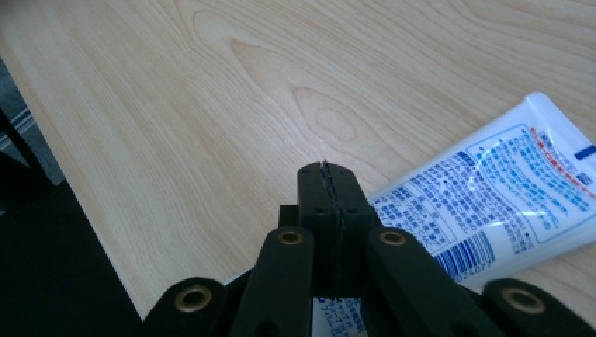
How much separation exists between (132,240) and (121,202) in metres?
0.023

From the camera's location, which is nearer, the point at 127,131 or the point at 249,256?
the point at 249,256

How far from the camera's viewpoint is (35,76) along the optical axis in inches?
8.48

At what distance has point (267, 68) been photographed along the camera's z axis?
0.576 ft

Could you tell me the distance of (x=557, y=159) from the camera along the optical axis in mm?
120

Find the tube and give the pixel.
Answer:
(494,204)

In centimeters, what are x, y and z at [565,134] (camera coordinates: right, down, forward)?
(11.0, -1.4, 12.4)

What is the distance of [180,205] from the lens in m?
0.157

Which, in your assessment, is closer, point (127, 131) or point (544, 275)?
point (544, 275)

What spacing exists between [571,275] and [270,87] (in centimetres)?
15.6

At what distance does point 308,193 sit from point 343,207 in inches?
0.49

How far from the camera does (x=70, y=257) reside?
0.186 meters

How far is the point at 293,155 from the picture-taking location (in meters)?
0.154

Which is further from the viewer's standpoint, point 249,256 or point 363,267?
point 249,256

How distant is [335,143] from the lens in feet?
0.496

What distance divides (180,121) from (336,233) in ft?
0.430

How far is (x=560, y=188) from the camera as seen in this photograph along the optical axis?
0.379ft

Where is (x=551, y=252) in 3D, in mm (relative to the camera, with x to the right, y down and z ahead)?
(95, 31, 114)
